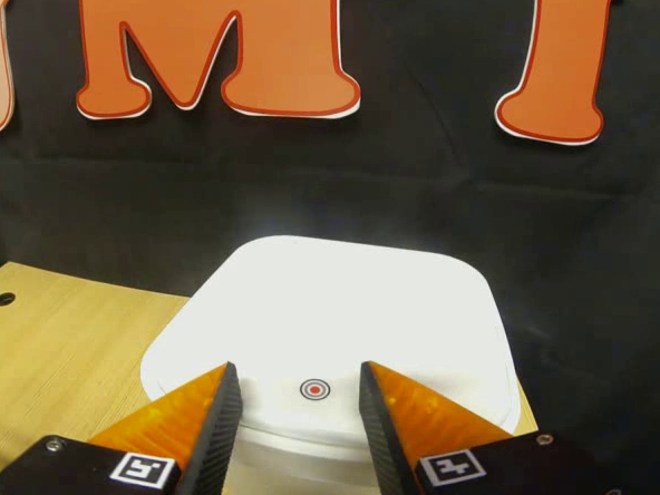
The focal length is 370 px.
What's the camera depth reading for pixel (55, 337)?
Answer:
about 392 millimetres
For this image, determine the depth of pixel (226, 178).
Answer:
about 398 millimetres
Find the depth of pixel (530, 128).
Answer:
about 323 millimetres
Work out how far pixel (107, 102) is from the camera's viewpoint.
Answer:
about 318 millimetres
